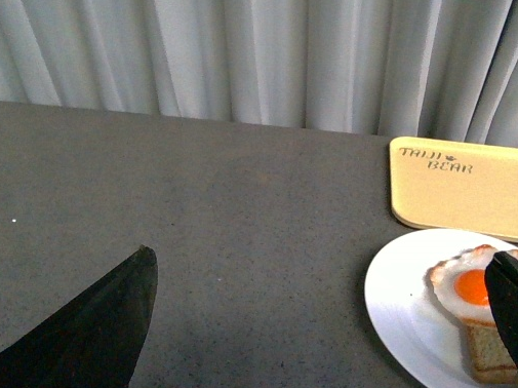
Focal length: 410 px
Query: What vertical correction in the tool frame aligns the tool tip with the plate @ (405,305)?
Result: down 23.0 cm
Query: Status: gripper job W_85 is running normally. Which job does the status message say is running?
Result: The job that is running is W_85.
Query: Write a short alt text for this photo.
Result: Egg and toast on a dark countertop
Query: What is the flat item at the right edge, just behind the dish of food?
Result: It looks like a light tan cutting board or tray.
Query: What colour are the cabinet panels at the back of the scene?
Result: Light grey
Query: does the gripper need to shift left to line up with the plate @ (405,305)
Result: no
